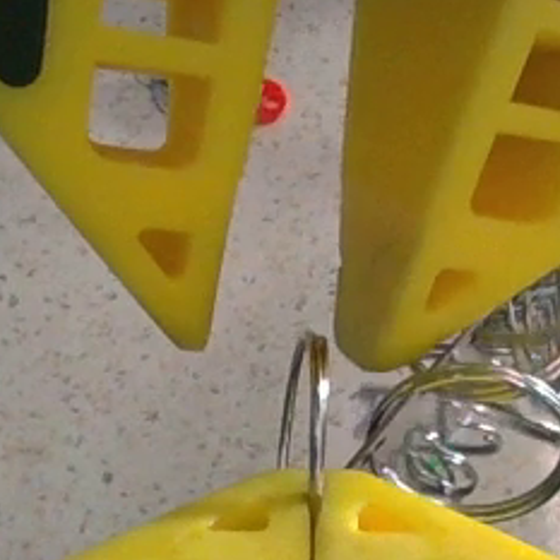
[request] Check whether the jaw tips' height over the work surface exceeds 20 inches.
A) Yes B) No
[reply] B)
